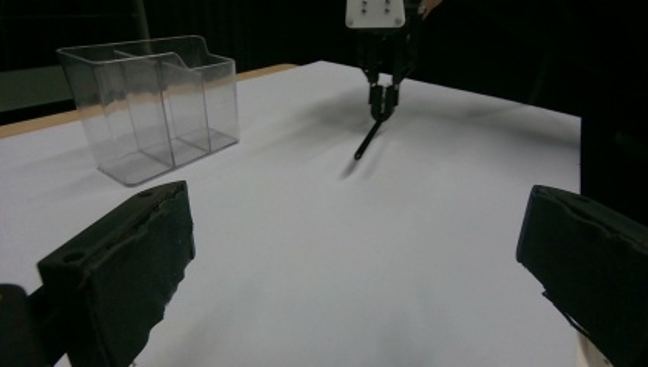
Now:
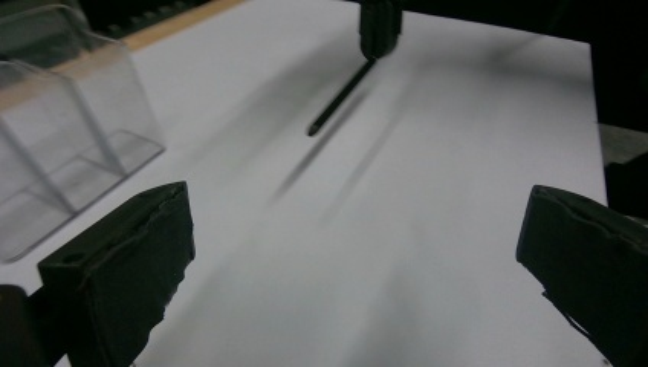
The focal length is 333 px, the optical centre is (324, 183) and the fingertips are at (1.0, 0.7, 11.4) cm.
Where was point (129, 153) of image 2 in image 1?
[215, 138]
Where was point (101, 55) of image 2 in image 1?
[218, 72]
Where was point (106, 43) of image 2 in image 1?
[220, 61]
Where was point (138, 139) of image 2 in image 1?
[218, 134]
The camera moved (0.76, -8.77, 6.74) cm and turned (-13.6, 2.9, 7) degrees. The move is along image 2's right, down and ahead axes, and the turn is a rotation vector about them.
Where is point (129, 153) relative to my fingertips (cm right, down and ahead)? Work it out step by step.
In image 1: (215, 138)
Lens distortion: small
Without the rotation = (215, 138) rotated by (13.6, -2.9, -7) degrees = (179, 68)
Shift in y = 68 - 153 = -85 px
Pixels from centre = 68 - 183 = -115 px
Depth = (focal length · move down - pixels from centre · move ahead) / shift = (333 · (-8.77) - (-115) · 6.74) / (-85) = (-2920.41 - (-775.1)) / (-85) = -2145.31 / (-85) = 25.2 cm
Right of the camera = (x - centre x) · depth / focal length = (129 - 324) · 25.2 / 333 = -14.8 cm
Down from the camera = (y - centre y) · depth / focal length = (153 - 183) · 25.2 / 333 = -2.3 cm
From the fingertips = (right, down, depth) - fingertips = (-14.8, -2.3, 25.2) - (1.0, 0.7, 11.4) = (-15.8, -3.0, 13.8) cm
Between the fingers? no
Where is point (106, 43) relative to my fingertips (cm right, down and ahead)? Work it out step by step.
In image 1: (220, 61)
Lens distortion: small
Without the rotation = (220, 61) rotated by (13.6, -2.9, -7) degrees = (165, -25)
Shift in y = -25 - 43 = -68 px
Pixels from centre = -25 - 183 = -208 px
Depth = (focal length · move down - pixels from centre · move ahead) / shift = (333 · (-8.77) - (-208) · 6.74) / (-68) = (-2920.41 - (-1401.92)) / (-68) = -1518.49 / (-68) = 22.3 cm
Right of the camera ≈ -14.7 cm
Down from the camera ≈ -9.6 cm
From the fingertips = (right, down, depth) - fingertips = (-14.7, -9.6, 22.3) - (1.0, 0.7, 11.4) = (-15.7, -10.3, 10.9) cm
Between the fingers? no
